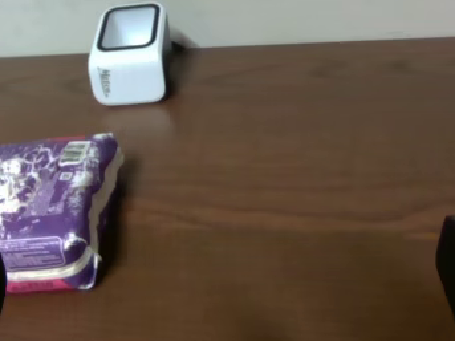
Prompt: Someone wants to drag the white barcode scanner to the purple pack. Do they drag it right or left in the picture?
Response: Left.

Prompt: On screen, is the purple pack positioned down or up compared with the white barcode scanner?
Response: Down.

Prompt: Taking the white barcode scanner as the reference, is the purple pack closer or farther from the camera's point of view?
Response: Closer.

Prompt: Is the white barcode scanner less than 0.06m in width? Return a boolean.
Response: False

